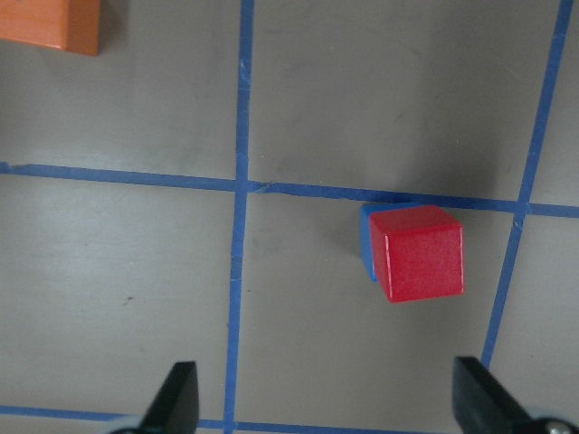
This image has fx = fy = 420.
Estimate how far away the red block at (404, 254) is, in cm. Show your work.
Actual size ~ 5.8 cm
Opposite edges: (374, 258), (461, 248)
Size in pixels = sqrt((461 - 374)**2 + (258 - 248)**2) = 88 px
Depth = focal length * actual size / size in pixels = 420 * 5.8 / 88 = 27.7 cm
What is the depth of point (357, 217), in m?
0.356
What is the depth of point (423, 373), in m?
0.397
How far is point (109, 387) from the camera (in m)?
0.397
